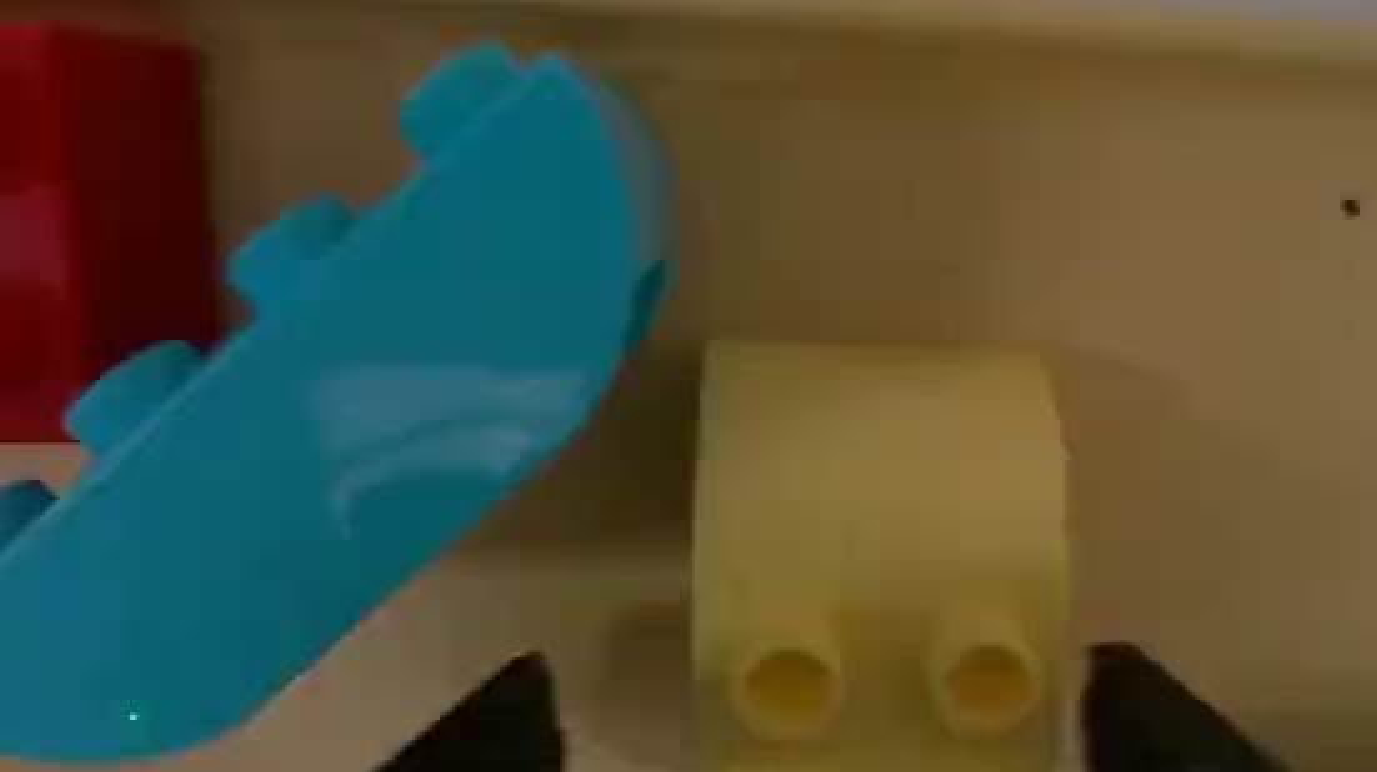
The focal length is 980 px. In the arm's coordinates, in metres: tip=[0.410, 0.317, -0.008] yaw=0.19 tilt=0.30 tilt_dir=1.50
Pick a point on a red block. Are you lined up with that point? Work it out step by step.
Red block: at (101, 218)
Going straight down, the gripper lands at: (826, 703)
Error right in the image ≈ -0.057 m
Error up in the image ≈ 0.048 m
Image right, in the arm's axes = (cos(yaw), sin(yaw)) = (cos(0.19), sin(0.19)) = (0.982, 0.189)
Image up, in the arm's axes = (-sin(yaw), cos(yaw)) = (-0.189, 0.982)
Move = error right × image right + error up × image up = -0.057 × (0.982, 0.189) + 0.048 × (-0.189, 0.982) = (-0.065, 0.036) m
Target = tip + move = (0.410, 0.317) + (-0.065, 0.036) = (0.345, 0.353) m
Distance to move = √((-0.065)² + 0.036²) = 0.074 m
Lined up (within 0.02 m)? 0.074 ≥ 0.02, so no
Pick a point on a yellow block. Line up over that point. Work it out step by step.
Yellow block: at (880, 493)
Going straight down, the gripper lands at: (826, 703)
Error right in the image ≈ 0.004 m
Error up in the image ≈ 0.025 m
Image right, in the arm's axes = (cos(yaw), sin(yaw)) = (cos(0.19), sin(0.19)) = (0.982, 0.189)
Image up, in the arm's axes = (-sin(yaw), cos(yaw)) = (-0.189, 0.982)
Move = error right × image right + error up × image up = 0.004 × (0.982, 0.189) + 0.025 × (-0.189, 0.982) = (-0.001, 0.025) m
Target = tip + move = (0.410, 0.317) + (-0.001, 0.025) = (0.409, 0.342) m
Distance to move = √((-0.001)² + 0.025²) = 0.025 m
Lined up before moving (within 0.02 m)? 0.025 ≥ 0.02, so no
